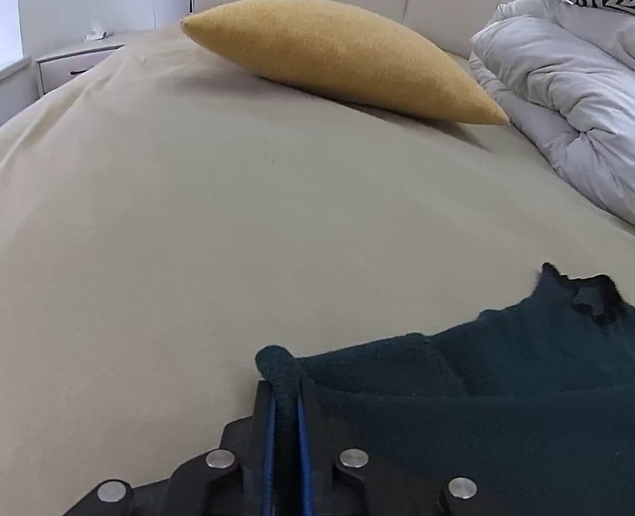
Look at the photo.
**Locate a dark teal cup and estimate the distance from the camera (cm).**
Not in the image

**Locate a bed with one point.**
(80, 243)

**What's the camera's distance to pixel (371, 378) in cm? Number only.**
14.0

